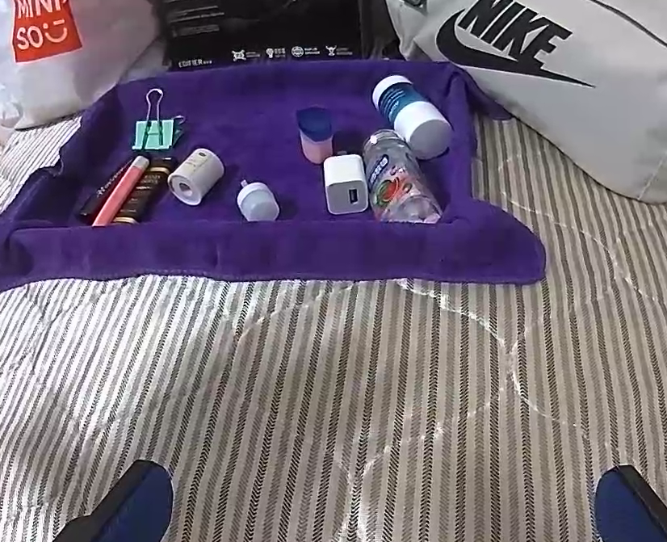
[request] Which is closer: point column 549, row 497, point column 551, row 65? Answer in JSON.
[reply] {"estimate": "point column 549, row 497"}
[request] Give the depth of the purple towel at column 254, row 259 relative to the camera. Answer in meters. Answer in JSON.
[reply] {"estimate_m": 0.293}
[request] Camera distance of point column 241, row 18? Answer in meters. Answer in JSON.
[reply] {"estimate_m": 0.450}
[request] Is the camera more than 0.2 metres away from point column 468, row 8? Answer in JSON.
[reply] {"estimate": true}
[request] Give me the difference in range between point column 169, row 88 and point column 241, row 311, the first being farther. Answer in meters. Answer in JSON.
[reply] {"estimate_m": 0.146}
[request] So how far away from us is point column 646, row 296 in this picture? Answer in meters. Answer in JSON.
[reply] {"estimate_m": 0.262}
